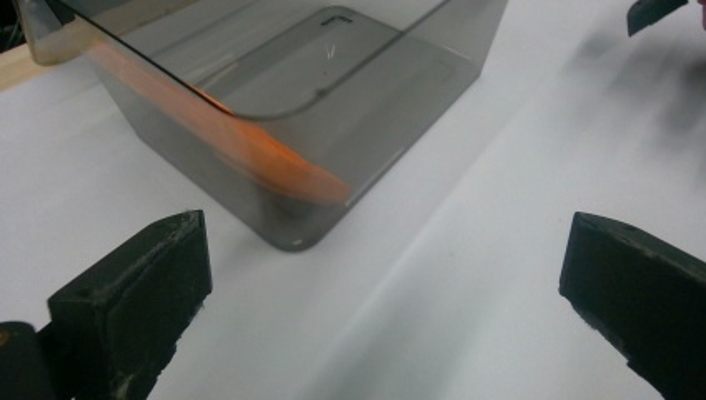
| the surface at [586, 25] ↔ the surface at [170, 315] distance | 41.4 cm |
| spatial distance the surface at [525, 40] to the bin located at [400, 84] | 21.7 cm |
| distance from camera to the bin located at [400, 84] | 17.3 cm |
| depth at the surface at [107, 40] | 14.9 cm |
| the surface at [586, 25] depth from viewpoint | 33.7 cm |
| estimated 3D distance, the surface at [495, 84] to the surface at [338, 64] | 12.6 cm |
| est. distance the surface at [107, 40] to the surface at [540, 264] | 23.6 cm |
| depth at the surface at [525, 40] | 32.2 cm |
